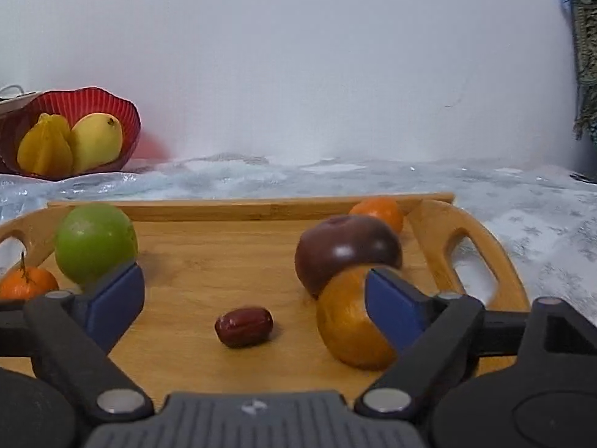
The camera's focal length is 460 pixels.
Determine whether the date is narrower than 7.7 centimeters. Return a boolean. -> true
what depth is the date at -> That's 23.0 centimeters.
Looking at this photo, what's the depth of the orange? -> The depth is 19.8 centimeters.
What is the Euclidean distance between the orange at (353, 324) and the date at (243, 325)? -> Best guess: 6.2 centimeters.
